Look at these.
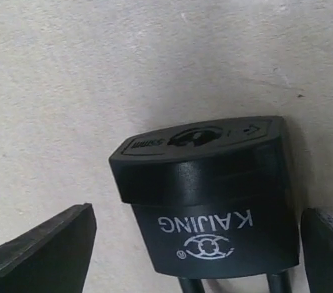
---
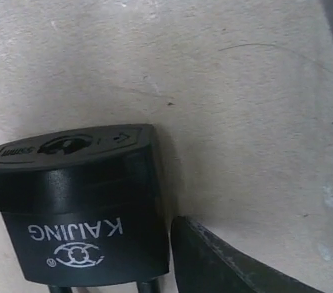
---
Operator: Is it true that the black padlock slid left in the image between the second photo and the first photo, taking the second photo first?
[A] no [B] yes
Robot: [A]
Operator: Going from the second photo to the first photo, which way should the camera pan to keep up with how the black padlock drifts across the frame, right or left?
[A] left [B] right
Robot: [B]
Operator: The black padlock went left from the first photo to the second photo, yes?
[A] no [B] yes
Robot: [B]
